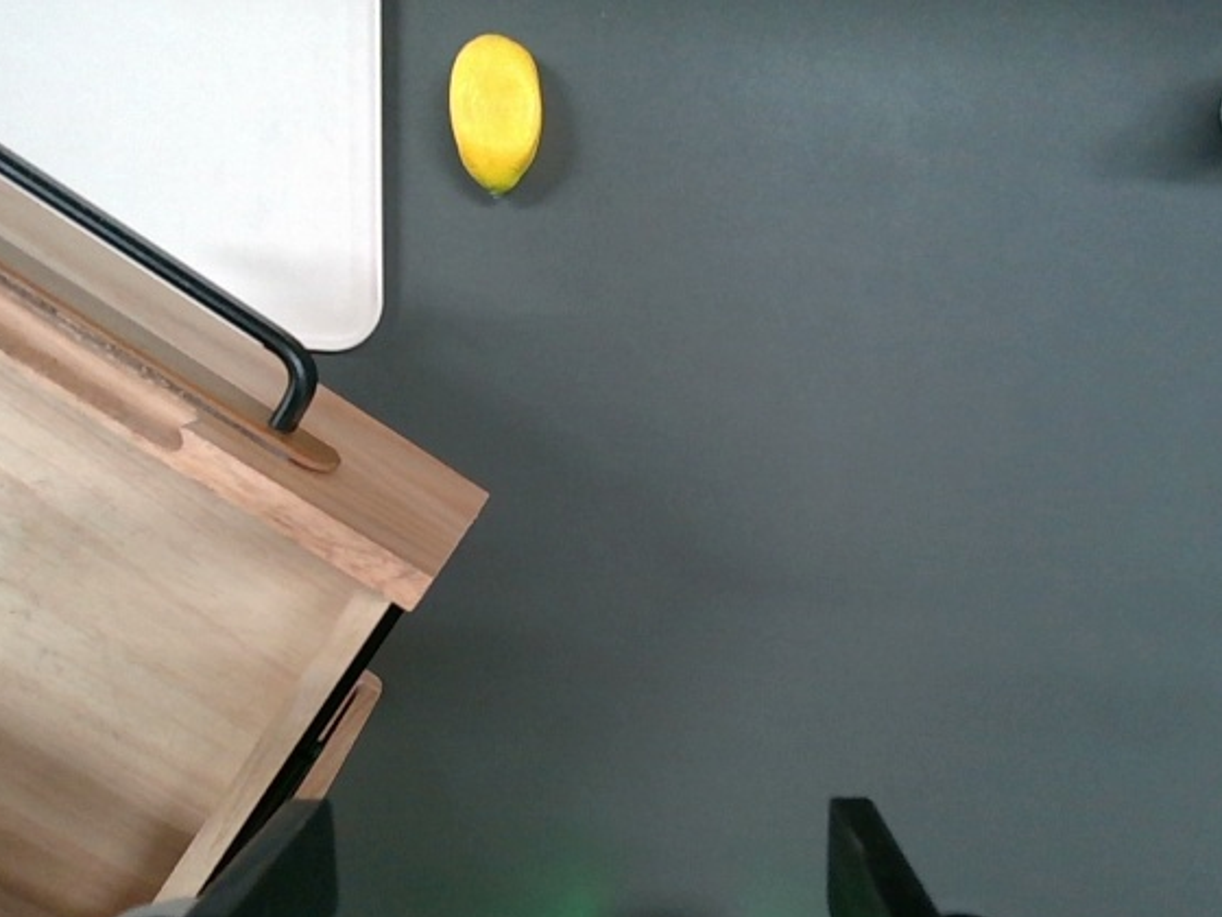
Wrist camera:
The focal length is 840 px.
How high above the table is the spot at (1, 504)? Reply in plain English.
It's 21.1 cm up.

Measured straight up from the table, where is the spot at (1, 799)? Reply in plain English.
Its height is 21.4 cm.

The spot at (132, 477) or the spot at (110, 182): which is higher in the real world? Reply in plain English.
It's the spot at (132, 477).

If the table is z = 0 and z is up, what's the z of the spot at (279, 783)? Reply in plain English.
Its height is 27.8 cm.

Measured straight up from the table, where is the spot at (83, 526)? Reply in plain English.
Its height is 21.1 cm.

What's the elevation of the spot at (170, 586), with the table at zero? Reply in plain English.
Its height is 21.2 cm.

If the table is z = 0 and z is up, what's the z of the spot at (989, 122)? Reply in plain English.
It's 0.0 cm up.

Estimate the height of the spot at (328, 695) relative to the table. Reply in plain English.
It's 27.8 cm up.

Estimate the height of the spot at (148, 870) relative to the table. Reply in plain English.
Its height is 21.4 cm.

